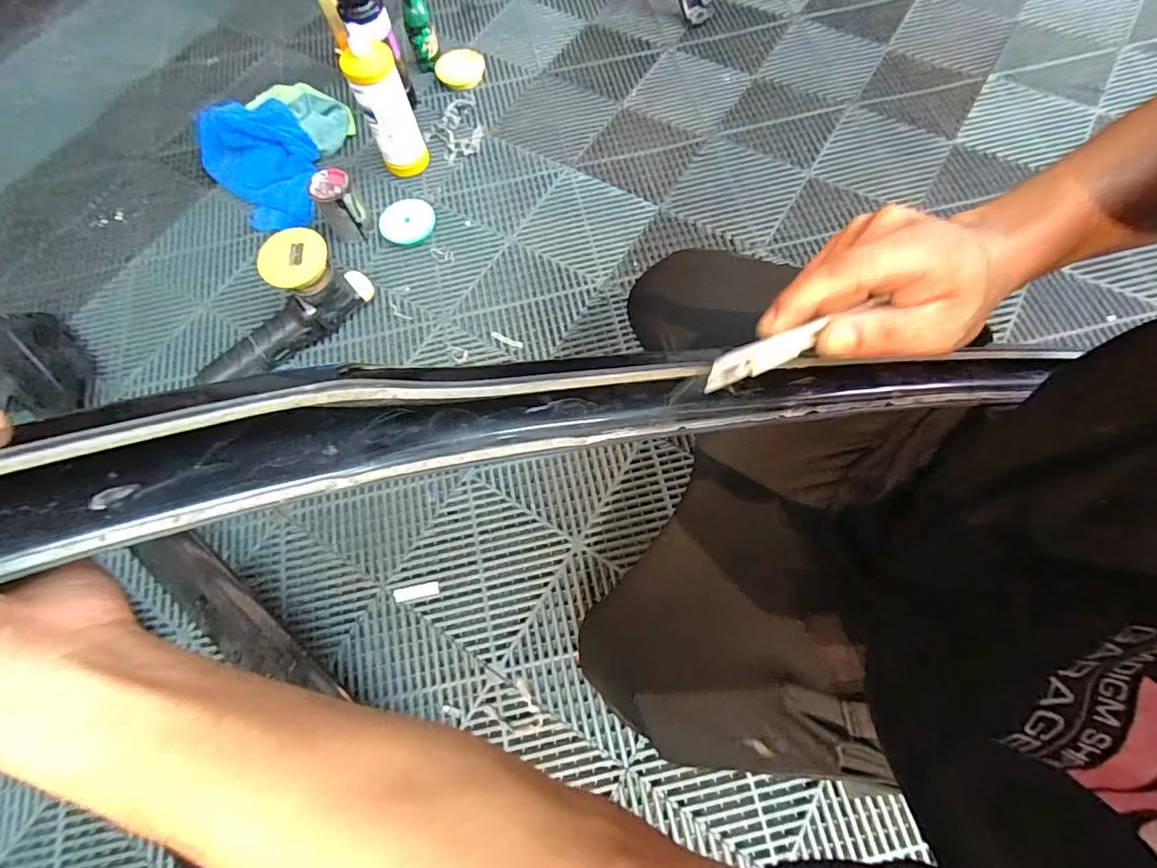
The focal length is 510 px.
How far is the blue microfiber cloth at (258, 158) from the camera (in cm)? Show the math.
Opposite edges: (269, 100), (269, 232)
Actual size ≈ 25.2 cm
Size in pixels = 232 - 100 = 132 px
Distance from the camera = focal length * actual size / size in pixels = 510 * 25.2 / 132 = 97.4 cm
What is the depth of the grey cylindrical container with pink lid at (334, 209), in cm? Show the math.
Opposite edges: (321, 169), (355, 241)
Actual size ≈ 14.1 cm
Size in pixels = sqrt((355 - 321)^2 + (241 - 169)^2) = 80 px
Distance from the camera = focal length * actual size / size in pixels = 510 * 14.1 / 80 = 89.9 cm
